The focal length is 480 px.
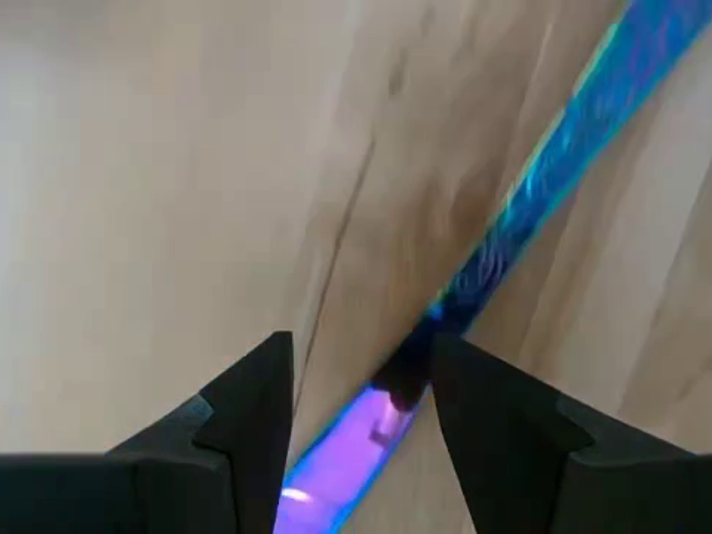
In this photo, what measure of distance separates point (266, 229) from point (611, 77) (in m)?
0.090

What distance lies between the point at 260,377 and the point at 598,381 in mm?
88

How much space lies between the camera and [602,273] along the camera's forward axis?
0.396 ft

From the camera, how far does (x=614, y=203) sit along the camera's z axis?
0.390ft

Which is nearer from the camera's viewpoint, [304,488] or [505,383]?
[505,383]

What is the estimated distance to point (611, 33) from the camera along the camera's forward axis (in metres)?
0.115

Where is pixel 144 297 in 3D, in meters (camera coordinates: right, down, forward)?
(-0.060, 0.009, 0.131)

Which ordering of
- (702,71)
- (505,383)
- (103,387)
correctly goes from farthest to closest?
1. (103,387)
2. (702,71)
3. (505,383)

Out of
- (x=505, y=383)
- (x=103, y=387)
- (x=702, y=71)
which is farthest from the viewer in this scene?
(x=103, y=387)

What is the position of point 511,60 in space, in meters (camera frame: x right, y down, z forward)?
(0.037, -0.049, 0.118)

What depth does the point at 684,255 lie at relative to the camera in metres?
0.119

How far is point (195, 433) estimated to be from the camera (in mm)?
61

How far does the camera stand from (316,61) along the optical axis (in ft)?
0.397

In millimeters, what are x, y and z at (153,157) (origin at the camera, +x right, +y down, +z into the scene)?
(-55, -30, 127)

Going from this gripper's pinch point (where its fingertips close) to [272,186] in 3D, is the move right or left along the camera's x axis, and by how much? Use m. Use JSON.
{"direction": "left", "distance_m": 0.024}

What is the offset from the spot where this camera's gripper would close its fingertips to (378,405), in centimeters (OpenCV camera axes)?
(0.4, 1.7, 1.8)

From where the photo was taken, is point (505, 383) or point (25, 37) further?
point (25, 37)

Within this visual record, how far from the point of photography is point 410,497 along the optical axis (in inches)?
5.13

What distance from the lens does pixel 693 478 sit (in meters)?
0.042

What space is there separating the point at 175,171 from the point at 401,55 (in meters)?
0.066

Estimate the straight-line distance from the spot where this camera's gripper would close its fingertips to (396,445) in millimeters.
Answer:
34

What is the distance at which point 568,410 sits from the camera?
0.233 ft

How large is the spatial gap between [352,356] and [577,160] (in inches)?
2.89

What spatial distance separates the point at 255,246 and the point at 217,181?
0.066ft

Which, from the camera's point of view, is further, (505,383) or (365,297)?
(365,297)

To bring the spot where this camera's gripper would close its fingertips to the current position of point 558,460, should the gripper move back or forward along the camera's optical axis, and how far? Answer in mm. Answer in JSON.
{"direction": "back", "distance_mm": 49}

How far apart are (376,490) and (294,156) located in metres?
0.092
